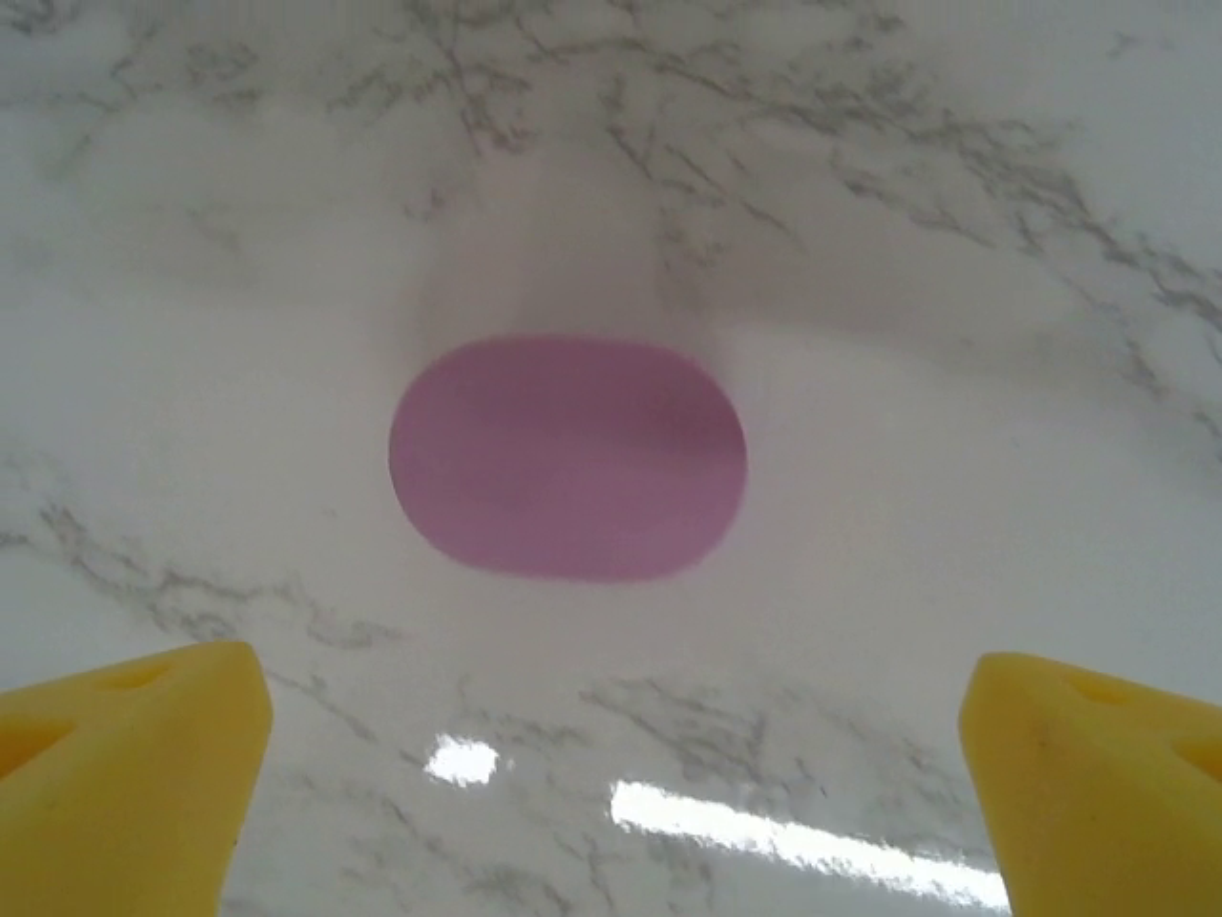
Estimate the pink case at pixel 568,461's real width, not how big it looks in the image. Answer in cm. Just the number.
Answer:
3.9
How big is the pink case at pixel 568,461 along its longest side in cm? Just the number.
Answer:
5.8
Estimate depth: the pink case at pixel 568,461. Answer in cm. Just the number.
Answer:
12.0
